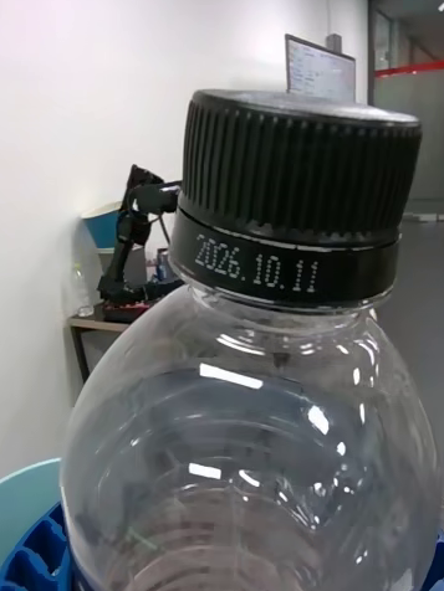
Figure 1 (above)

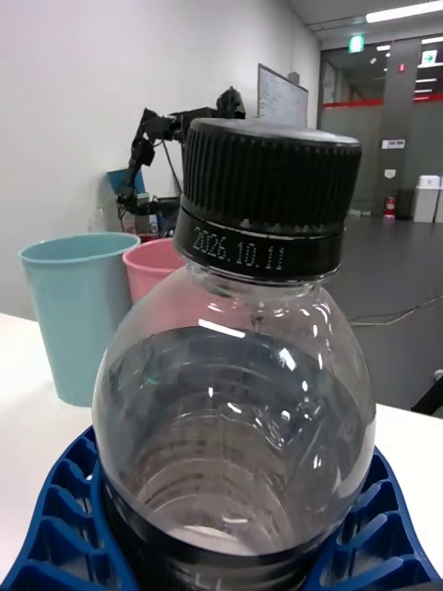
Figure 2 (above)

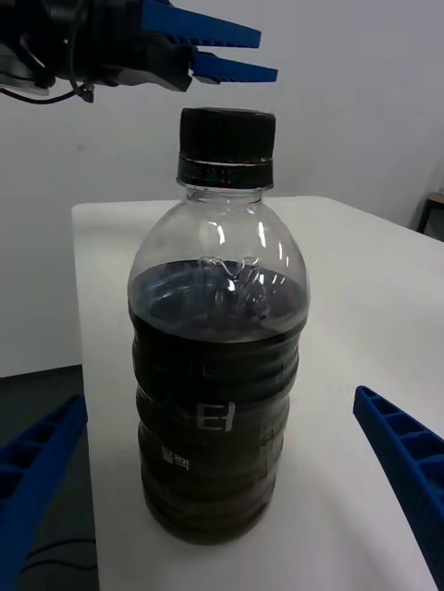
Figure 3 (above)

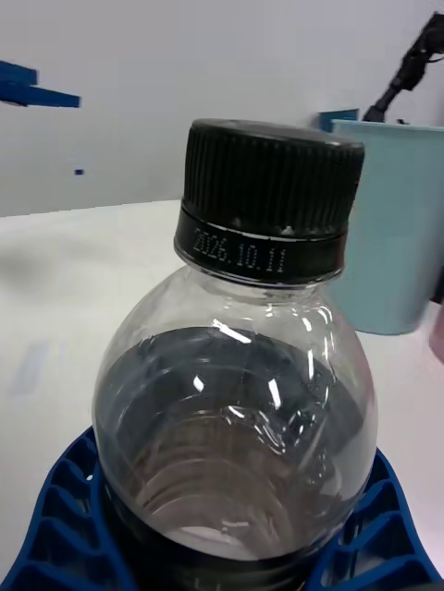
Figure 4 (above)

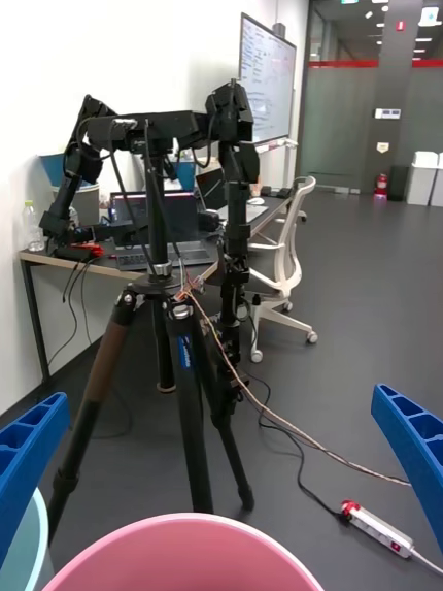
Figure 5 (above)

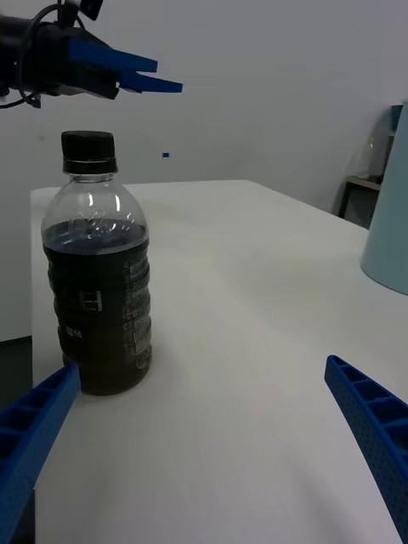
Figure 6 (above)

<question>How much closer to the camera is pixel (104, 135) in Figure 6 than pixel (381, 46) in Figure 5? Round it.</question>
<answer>17 feet</answer>
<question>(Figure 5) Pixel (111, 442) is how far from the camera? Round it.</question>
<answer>5 feet</answer>
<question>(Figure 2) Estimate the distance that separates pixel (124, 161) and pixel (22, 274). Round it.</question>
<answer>3 feet</answer>
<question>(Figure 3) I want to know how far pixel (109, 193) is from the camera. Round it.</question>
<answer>4 feet</answer>
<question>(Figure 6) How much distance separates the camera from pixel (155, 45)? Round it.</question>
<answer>4 feet</answer>
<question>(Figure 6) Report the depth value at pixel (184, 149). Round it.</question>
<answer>5 feet</answer>
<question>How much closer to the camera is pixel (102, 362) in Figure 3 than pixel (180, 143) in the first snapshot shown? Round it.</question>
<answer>7 feet</answer>
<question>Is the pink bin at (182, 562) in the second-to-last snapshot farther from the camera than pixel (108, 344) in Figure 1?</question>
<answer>no</answer>
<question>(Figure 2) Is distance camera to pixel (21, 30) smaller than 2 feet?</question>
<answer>no</answer>
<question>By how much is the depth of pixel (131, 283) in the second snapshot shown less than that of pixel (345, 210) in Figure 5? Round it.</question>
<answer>16 feet</answer>
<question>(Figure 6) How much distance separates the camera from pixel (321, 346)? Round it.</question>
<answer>1 foot</answer>
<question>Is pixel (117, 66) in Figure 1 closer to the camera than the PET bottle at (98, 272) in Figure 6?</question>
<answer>no</answer>
